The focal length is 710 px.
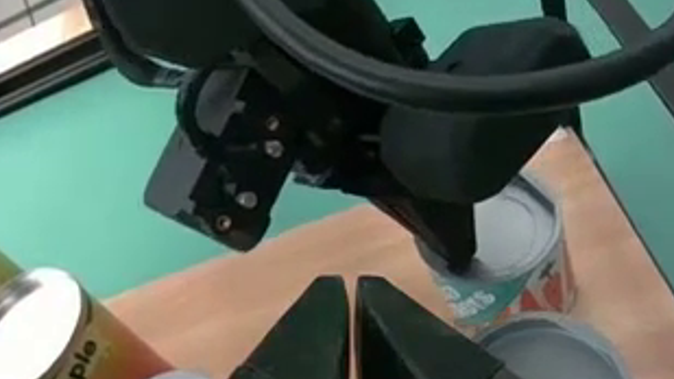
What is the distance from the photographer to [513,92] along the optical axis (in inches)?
5.62

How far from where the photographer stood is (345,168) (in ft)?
0.851

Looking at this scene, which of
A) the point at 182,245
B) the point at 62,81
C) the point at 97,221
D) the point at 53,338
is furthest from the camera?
the point at 62,81

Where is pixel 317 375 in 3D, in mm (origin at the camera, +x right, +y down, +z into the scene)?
(-2, 19, 72)

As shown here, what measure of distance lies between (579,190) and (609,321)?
7.7 centimetres

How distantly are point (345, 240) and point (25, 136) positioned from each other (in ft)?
1.396

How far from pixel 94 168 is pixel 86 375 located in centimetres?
33.4

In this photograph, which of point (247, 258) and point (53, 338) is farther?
point (247, 258)

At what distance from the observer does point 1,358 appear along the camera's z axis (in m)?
0.308

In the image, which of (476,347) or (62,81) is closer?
(476,347)

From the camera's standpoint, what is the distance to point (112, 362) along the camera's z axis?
1.052 ft

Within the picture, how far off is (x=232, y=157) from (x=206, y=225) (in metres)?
0.024

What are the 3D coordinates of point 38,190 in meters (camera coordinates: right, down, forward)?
(-0.270, 0.001, 0.618)

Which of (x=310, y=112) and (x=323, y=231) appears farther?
(x=323, y=231)

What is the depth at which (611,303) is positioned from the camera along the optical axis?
33.2 cm

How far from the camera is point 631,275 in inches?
13.31

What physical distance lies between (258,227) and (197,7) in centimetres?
9.1

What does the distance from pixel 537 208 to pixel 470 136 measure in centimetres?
13.2

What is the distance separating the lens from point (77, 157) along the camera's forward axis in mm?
629

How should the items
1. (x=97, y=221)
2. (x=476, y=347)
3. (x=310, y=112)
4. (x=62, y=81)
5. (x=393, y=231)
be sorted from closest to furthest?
(x=476, y=347)
(x=310, y=112)
(x=393, y=231)
(x=97, y=221)
(x=62, y=81)

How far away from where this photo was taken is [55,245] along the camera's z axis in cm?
56.4

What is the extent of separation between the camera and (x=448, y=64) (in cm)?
21.9

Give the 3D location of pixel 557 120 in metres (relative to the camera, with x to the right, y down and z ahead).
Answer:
(0.063, -0.020, 0.209)
